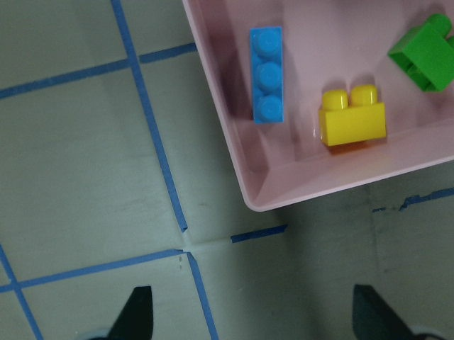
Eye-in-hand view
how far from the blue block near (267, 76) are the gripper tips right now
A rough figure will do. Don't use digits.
Twenty-two centimetres.

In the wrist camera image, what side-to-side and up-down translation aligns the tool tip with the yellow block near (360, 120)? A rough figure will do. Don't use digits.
Right: thirteen centimetres; up: nine centimetres.

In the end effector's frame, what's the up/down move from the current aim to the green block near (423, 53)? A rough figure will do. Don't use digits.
Up: sixteen centimetres.

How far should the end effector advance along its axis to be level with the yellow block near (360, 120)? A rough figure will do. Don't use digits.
Twenty-one centimetres.

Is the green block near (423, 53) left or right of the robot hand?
Right.

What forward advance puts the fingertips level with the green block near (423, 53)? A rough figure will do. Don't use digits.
Twenty centimetres.

